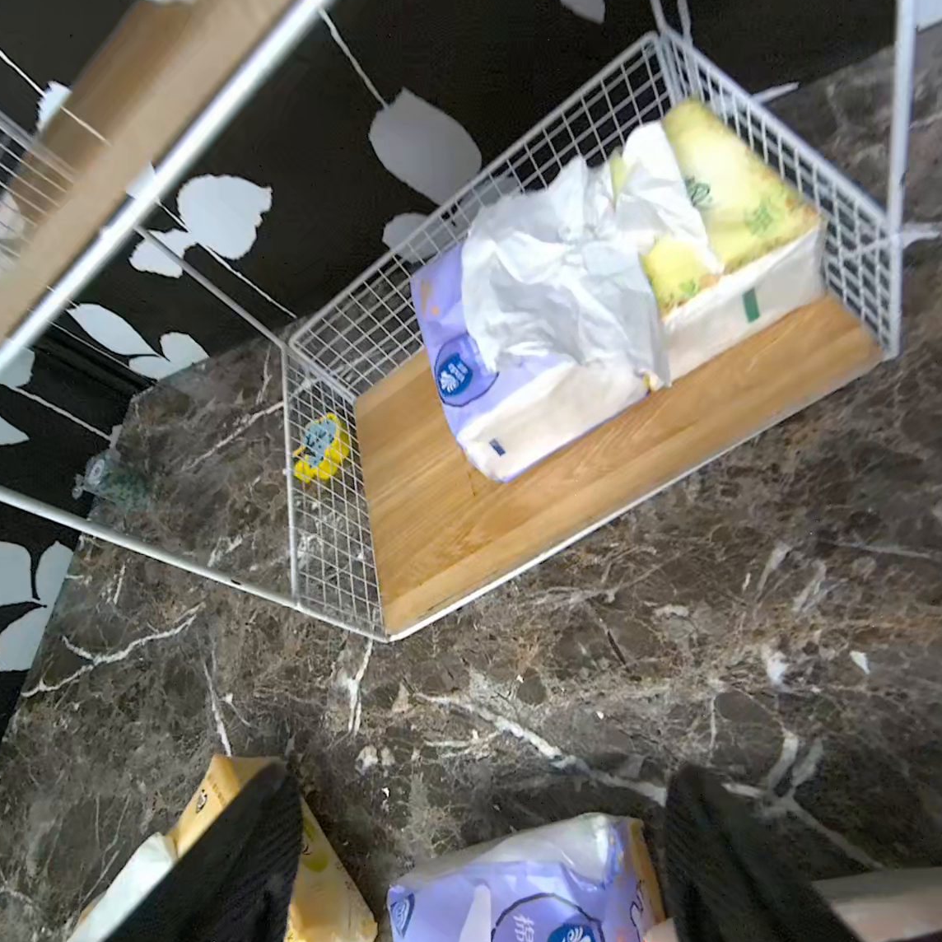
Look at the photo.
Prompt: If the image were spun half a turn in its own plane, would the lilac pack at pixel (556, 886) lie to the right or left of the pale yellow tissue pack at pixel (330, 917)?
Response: Left.

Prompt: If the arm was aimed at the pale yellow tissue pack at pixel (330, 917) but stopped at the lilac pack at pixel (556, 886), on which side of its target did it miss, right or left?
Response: Right.

